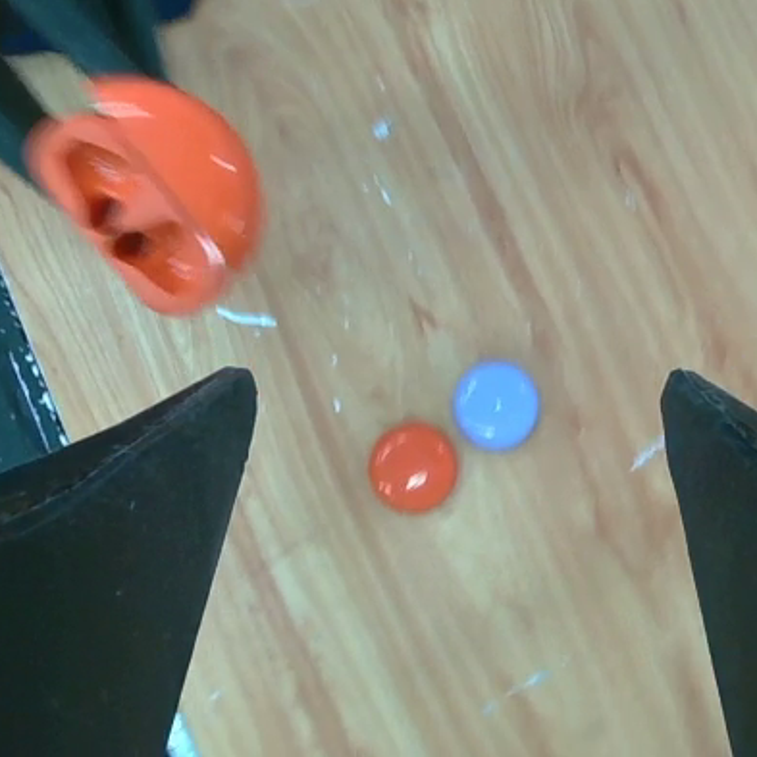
How far forward, along the gripper's axis, is the orange-red disc near 411,469 from the tips of the jaws in centimeters?
10.9
Tell me whether the orange-red disc near 411,469 is left or right of the end effector.
left
